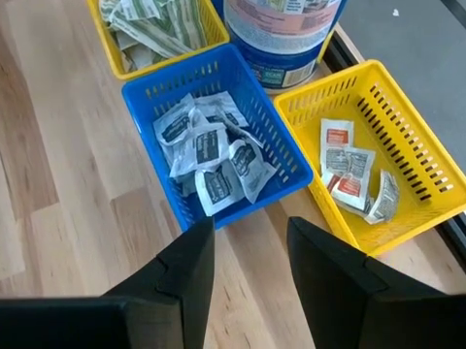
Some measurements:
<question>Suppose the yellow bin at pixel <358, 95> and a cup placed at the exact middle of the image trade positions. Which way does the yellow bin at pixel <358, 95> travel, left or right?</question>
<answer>Left</answer>
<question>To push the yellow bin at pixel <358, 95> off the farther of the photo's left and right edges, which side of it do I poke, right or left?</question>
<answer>Right</answer>
